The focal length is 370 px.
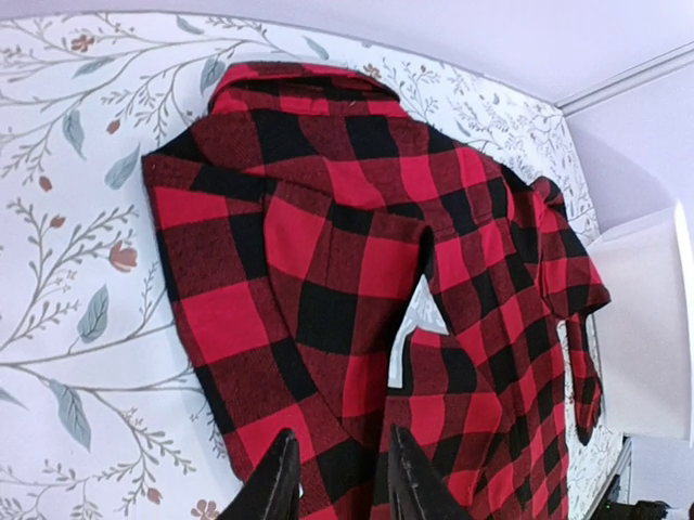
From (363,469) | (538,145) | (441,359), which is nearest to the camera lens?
(363,469)

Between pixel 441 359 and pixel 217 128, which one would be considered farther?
pixel 441 359

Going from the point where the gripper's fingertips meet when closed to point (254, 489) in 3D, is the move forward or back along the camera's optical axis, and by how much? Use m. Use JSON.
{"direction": "back", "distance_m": 0.031}

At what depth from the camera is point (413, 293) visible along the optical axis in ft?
0.804

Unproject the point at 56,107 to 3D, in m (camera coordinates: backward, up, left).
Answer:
(-0.159, 0.086, 0.167)

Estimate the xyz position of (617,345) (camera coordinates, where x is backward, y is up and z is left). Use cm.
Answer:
(-40.6, -12.5, -38.0)

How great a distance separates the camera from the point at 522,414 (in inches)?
12.78

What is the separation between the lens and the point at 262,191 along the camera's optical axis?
0.684 feet

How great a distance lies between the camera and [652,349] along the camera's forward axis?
0.357m

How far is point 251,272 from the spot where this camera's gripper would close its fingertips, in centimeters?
12.4

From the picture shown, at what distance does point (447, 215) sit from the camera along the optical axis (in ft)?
0.997

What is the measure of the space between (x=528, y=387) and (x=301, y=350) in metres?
0.267

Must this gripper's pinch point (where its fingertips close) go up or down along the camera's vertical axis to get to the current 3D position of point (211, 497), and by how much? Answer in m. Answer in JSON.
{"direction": "down", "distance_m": 0.086}

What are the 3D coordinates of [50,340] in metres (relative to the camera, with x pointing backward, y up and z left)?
(-0.143, -0.043, 0.148)

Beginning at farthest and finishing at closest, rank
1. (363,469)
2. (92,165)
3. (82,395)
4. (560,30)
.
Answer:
1. (560,30)
2. (363,469)
3. (92,165)
4. (82,395)

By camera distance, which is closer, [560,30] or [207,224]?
[207,224]

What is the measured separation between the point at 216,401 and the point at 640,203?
2.438ft

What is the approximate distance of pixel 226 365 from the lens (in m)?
0.181

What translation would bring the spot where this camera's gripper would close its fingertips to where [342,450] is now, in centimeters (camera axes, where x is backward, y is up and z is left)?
(-11.2, -6.8, 0.1)

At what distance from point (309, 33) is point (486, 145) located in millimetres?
229

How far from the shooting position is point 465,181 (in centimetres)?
33.1

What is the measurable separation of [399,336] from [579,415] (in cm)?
37.2

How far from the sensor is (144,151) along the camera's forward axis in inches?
7.38

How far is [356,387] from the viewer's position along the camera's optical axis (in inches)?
8.54

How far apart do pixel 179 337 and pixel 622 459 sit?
2.838ft

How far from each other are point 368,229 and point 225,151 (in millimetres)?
101
